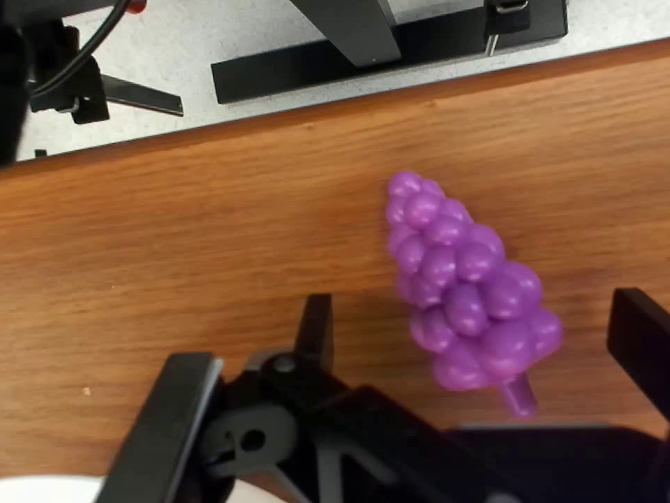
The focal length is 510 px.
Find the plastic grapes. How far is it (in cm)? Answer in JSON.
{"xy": [465, 301], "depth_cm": 14.7}
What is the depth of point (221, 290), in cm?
18.7
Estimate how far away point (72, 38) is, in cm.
27.4
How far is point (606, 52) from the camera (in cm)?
16.1
